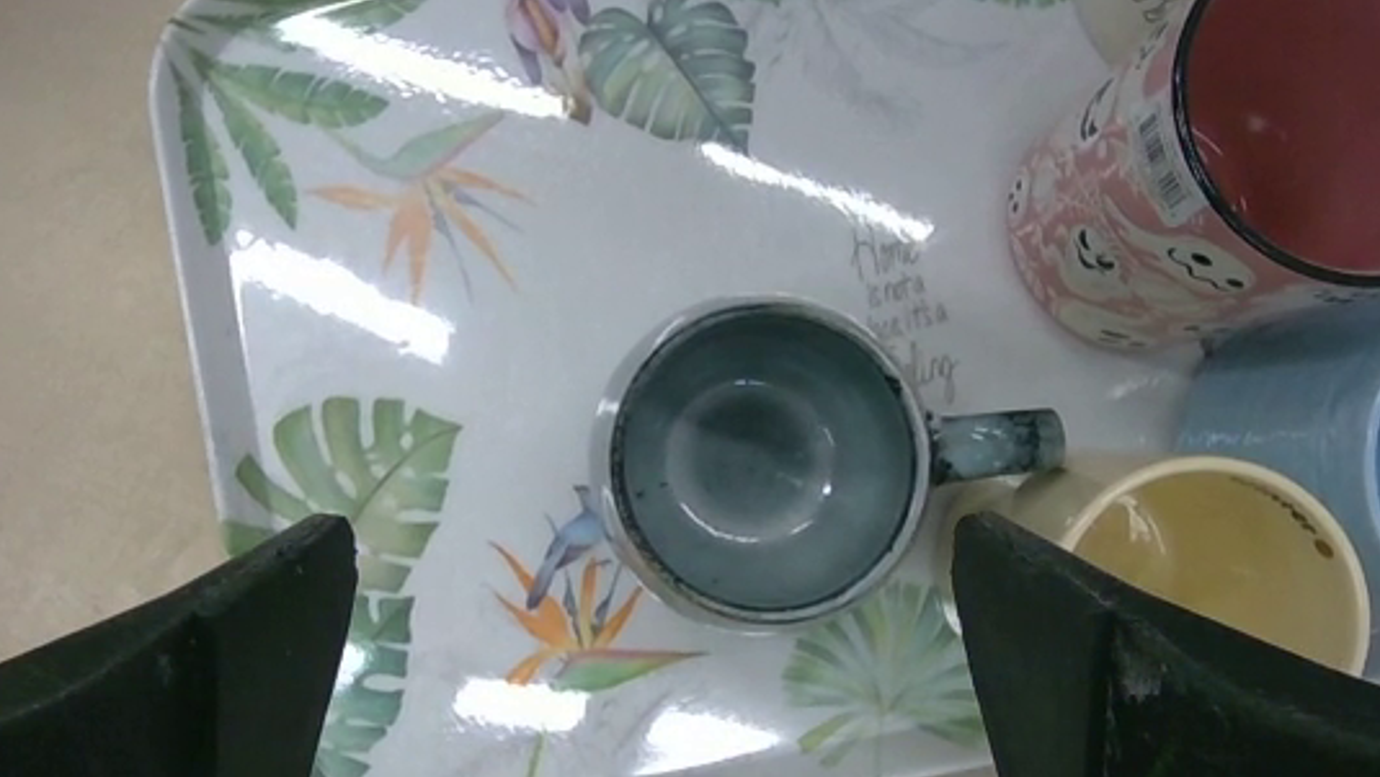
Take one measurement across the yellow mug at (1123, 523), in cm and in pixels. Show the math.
Physical size ≈ 10.8 cm
Endpoints: (972, 485), (1365, 585)
Apparent size = √((1365 - 972)² + (585 - 485)²) = 406 px
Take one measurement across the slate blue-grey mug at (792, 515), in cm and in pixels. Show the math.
Physical size ≈ 7.8 cm
Endpoints: (741, 627), (873, 339)
Apparent size = √((873 - 741)² + (627 - 339)²) = 317 px
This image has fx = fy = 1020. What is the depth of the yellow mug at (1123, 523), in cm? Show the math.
Distance from the camera = focal length × physical size / apparent size = 1020 × 10.8 / 406 = 27.1 cm
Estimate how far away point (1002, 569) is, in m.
0.13
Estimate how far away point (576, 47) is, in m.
0.35
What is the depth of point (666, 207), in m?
0.34
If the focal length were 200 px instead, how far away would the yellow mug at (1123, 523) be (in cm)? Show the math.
Distance from the camera = focal length × physical size / apparent size = 200 × 10.8 / 406 = 5.3 cm
